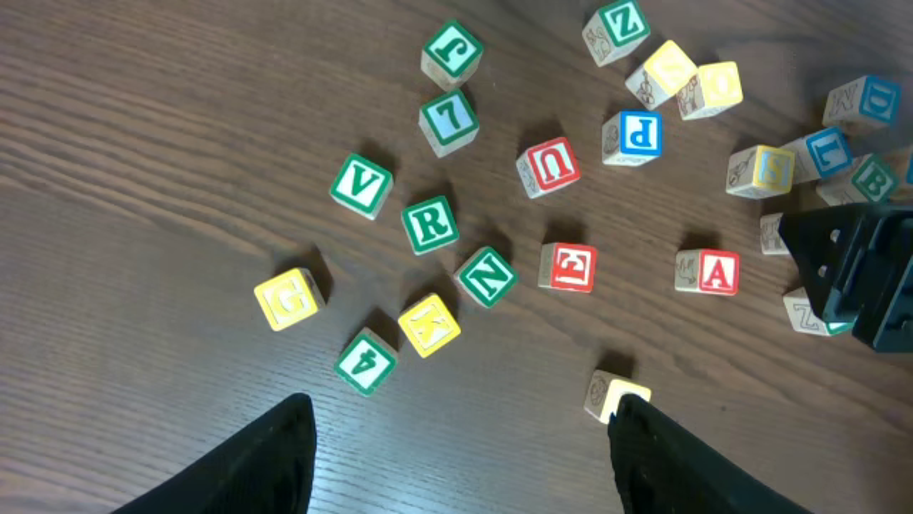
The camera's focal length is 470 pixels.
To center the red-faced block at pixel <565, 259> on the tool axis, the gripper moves 2.7 inches right and 2.5 inches down.
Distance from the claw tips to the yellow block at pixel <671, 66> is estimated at 12.4 inches.
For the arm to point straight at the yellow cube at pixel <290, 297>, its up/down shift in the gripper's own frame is 3.0 inches down.
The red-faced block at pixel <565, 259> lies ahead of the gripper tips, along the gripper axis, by 8.0 inches.
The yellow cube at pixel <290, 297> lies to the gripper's left.
